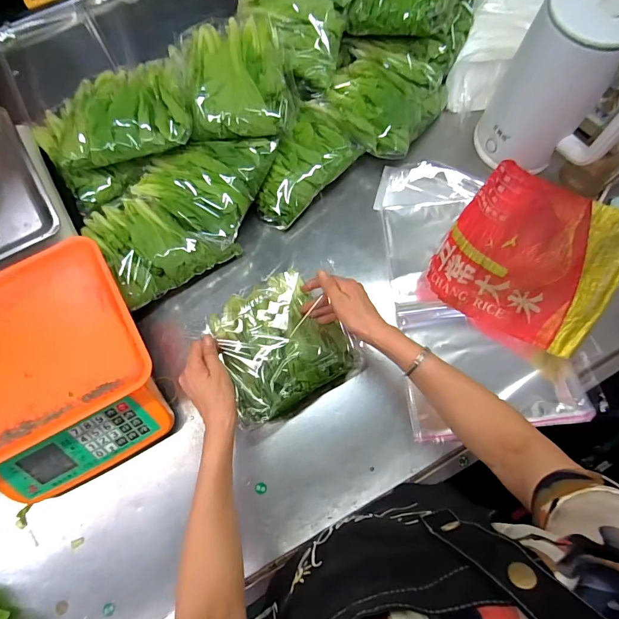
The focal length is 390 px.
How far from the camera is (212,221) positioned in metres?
0.601

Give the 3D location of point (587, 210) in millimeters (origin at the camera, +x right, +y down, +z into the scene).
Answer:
(472, -166, 658)

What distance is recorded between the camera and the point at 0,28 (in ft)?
2.663

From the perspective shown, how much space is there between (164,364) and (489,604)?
54.4 centimetres

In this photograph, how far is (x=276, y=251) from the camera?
0.679 meters

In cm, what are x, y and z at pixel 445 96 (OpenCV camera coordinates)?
(25.9, -39.9, 75.8)

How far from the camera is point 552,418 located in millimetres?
539

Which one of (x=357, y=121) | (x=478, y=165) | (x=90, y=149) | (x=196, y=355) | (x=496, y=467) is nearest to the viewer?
(x=496, y=467)

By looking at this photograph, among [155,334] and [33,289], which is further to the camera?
[155,334]

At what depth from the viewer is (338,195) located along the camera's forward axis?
725mm

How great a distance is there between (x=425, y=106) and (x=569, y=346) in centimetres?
46.7

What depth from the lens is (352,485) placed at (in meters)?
0.550

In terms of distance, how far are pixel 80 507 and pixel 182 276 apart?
0.377 metres

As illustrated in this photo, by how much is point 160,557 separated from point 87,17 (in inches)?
38.82

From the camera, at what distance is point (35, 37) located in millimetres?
813

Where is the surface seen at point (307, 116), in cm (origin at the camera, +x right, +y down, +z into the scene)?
(-0.3, -32.6, 68.6)

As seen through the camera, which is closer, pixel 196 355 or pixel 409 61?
pixel 196 355

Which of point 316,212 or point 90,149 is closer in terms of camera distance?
point 90,149

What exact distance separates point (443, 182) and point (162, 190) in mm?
483

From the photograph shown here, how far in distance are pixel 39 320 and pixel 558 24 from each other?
2.559ft

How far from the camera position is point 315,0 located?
64.6cm

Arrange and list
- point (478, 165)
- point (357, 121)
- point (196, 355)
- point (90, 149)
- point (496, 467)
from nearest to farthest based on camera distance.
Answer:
point (496, 467)
point (196, 355)
point (90, 149)
point (357, 121)
point (478, 165)

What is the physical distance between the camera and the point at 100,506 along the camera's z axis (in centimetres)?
56.0
